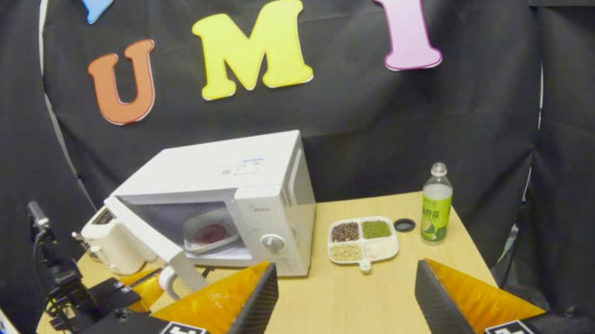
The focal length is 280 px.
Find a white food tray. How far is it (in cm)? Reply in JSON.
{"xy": [378, 248], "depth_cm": 57.8}
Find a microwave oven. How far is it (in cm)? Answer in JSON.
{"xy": [226, 192], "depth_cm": 46.5}
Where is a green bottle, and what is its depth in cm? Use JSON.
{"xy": [435, 189], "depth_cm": 51.7}
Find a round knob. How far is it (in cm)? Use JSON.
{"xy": [273, 241], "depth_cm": 47.0}
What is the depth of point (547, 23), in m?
0.559
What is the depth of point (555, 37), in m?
0.558
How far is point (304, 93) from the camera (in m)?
0.808
